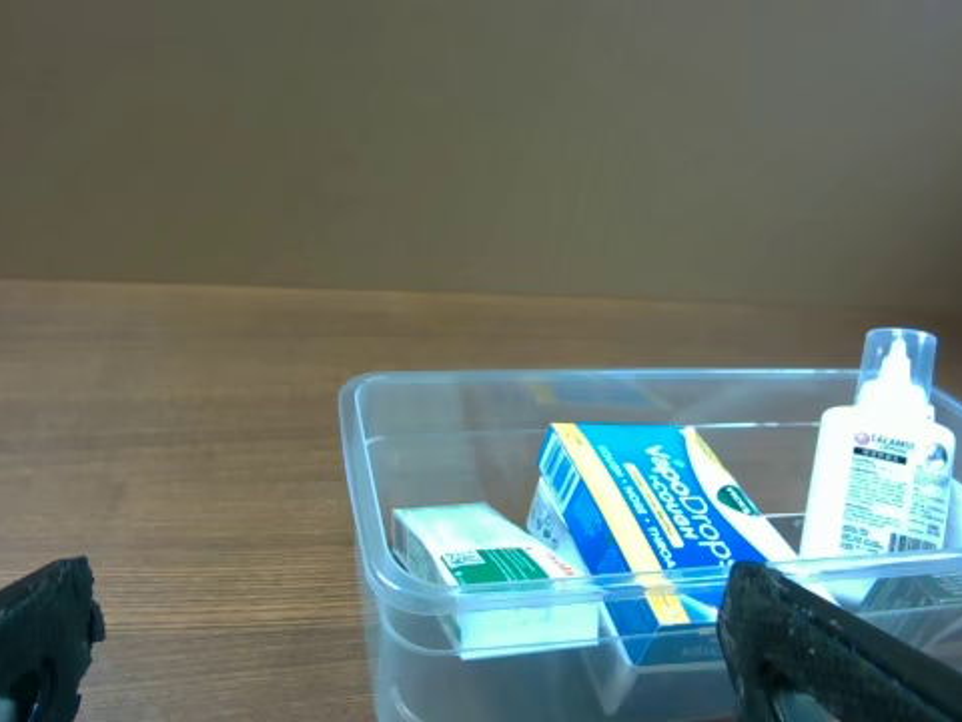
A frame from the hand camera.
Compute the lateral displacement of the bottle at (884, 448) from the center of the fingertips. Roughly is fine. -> For the bottle at (884, 448): 23 centimeters right.
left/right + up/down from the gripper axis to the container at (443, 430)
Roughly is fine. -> The gripper should go 1 centimeter right and 10 centimeters down.
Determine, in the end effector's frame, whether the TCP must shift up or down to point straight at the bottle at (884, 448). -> To aim directly at the bottle at (884, 448), the end effector must shift, in its own frame, down.
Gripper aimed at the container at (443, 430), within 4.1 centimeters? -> no
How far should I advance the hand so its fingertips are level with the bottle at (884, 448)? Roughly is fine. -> Roughly 19 centimeters ahead of the tips.
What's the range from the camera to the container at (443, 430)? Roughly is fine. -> Somewhere near 31 centimeters.
